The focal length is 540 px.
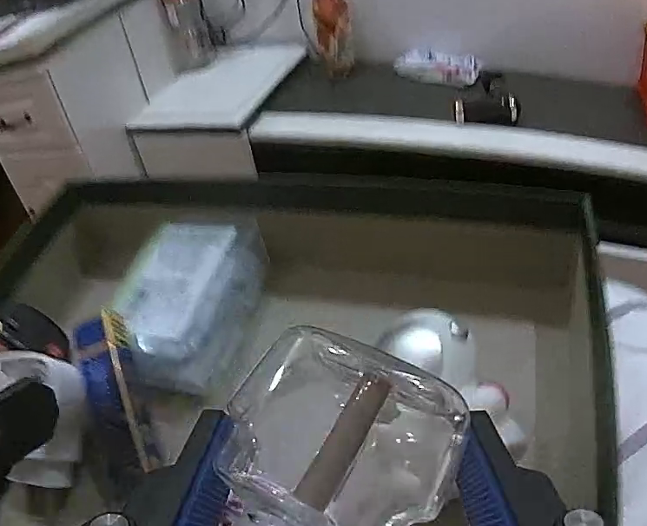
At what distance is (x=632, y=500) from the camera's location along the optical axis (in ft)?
0.536

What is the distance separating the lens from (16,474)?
18.5cm

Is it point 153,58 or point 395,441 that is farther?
point 153,58

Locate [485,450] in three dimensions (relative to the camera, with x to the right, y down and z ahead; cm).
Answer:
(3.1, 3.6, 9.6)

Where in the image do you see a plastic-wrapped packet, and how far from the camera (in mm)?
[195,295], 231 mm

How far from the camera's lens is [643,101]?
0.963m

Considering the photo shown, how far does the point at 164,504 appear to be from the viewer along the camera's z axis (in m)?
0.080

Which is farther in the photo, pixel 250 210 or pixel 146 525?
pixel 250 210

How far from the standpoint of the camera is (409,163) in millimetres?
967

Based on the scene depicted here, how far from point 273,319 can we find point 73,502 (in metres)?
0.129

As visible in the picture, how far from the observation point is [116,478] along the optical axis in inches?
7.24

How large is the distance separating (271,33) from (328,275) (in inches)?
45.87

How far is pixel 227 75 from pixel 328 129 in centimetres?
35.5

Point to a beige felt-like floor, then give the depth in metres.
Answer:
[557,405], 0.200 metres

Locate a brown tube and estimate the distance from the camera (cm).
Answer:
(343, 451), 10.9 cm

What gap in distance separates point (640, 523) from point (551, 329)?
98 mm

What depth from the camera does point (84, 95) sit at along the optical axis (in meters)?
0.991

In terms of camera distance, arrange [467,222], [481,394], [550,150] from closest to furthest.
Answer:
[481,394] < [467,222] < [550,150]

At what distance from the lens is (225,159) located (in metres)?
1.100

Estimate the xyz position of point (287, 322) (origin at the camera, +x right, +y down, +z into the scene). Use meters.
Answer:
(-0.018, 0.028, 0.255)
